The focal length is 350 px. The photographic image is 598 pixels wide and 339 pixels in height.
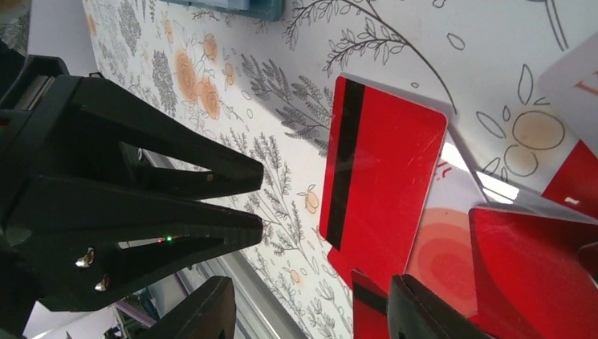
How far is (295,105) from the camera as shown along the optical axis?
176mm

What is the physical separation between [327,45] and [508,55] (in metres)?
0.073

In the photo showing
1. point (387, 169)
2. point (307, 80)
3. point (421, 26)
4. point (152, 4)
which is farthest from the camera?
point (152, 4)

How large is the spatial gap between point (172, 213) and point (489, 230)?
106 millimetres

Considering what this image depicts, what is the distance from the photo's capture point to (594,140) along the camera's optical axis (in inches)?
3.25

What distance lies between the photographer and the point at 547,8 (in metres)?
0.083

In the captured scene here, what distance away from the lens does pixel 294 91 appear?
17.4 cm

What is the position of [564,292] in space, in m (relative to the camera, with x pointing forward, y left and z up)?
(0.095, -0.076, -0.035)

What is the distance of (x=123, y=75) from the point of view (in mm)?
440

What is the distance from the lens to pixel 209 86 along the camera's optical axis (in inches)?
9.89

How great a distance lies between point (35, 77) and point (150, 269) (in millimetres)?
90

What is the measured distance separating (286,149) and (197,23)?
0.375 feet

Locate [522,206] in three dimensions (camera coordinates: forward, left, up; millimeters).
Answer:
(100, -67, -11)

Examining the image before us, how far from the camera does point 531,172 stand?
9.7 centimetres

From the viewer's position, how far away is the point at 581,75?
3.19 inches

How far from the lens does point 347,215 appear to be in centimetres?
16.5

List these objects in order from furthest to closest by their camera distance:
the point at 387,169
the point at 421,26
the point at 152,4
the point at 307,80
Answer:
the point at 152,4 → the point at 307,80 → the point at 387,169 → the point at 421,26

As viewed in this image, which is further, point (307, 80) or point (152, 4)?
point (152, 4)

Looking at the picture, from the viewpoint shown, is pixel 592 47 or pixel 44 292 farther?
pixel 44 292

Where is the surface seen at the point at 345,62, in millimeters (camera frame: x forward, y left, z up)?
(141, -19, 44)

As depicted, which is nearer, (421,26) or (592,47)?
(592,47)

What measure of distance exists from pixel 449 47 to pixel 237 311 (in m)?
0.310

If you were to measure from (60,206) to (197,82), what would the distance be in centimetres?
17.6
